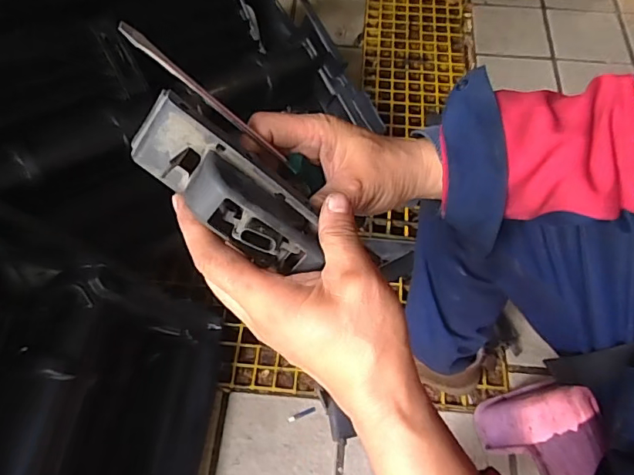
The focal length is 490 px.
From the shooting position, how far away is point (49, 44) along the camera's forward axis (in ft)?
2.93

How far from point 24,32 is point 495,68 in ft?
3.66

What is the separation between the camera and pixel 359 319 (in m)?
0.27

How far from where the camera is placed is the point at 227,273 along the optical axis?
0.936 feet

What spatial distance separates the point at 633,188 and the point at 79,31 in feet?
3.08

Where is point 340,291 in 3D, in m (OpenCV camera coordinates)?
(0.013, 0.031, 0.275)

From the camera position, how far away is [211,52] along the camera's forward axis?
105.8 cm

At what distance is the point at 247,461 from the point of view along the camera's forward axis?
82.7 cm

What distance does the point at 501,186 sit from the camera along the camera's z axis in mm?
377

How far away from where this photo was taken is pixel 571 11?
1.41 metres

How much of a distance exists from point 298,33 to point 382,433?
1.00m

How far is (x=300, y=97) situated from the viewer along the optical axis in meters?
1.12

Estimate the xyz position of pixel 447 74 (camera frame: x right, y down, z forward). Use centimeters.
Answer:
(34.5, -43.1, 129.3)

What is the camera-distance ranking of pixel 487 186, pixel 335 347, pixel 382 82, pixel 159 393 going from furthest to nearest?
pixel 382 82 → pixel 159 393 → pixel 487 186 → pixel 335 347

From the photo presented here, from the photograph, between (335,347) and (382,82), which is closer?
(335,347)

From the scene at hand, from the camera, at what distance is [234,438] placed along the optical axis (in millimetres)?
848

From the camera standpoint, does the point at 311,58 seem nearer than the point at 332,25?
Yes

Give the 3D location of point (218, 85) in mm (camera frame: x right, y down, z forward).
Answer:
(-207, -319, 1030)

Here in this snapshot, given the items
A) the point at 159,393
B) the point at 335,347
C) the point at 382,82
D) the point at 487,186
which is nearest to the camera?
the point at 335,347

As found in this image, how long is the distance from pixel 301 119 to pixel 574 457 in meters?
0.56

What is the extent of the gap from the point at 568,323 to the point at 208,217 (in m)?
0.39

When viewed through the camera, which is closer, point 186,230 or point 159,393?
point 186,230

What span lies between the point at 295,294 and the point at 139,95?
834 millimetres
